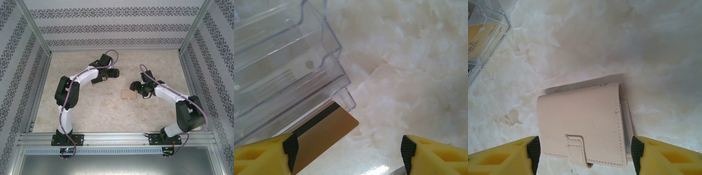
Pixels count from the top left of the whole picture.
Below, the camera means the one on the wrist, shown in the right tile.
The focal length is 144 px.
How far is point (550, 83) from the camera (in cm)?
18.2
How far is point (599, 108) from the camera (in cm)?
13.1
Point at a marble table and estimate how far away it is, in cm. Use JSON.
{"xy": [614, 43], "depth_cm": 13.6}
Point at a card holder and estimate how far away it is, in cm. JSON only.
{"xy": [581, 123], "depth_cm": 14.1}
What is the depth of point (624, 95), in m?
0.136
